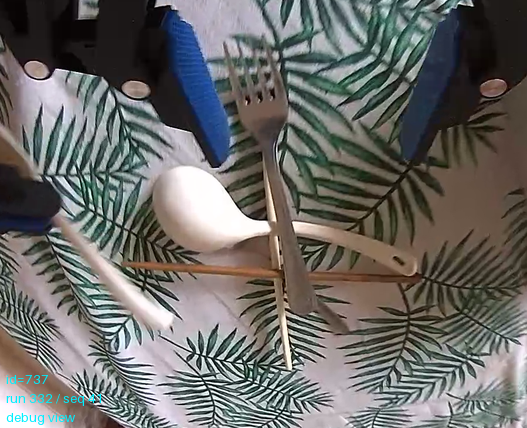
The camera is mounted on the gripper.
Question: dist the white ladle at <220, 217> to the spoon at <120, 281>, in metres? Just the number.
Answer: 0.073

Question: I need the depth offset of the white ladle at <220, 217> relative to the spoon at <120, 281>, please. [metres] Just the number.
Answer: 0.055

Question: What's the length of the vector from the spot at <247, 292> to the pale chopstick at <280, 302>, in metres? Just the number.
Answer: 0.025

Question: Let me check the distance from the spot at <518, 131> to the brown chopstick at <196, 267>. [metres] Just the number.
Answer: 0.225

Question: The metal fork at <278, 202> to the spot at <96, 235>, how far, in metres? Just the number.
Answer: 0.140

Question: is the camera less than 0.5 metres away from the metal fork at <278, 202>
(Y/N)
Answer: Y

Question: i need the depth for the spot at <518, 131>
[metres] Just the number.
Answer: 0.162

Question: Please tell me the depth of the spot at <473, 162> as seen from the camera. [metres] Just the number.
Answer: 0.188

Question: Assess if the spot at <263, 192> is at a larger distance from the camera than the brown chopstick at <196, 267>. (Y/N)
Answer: N

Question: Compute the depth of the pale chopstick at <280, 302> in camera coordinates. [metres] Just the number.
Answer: 0.257

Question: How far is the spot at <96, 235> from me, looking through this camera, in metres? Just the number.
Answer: 0.247

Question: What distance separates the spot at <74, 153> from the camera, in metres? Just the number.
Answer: 0.215

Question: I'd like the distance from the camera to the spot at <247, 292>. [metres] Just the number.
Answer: 0.259

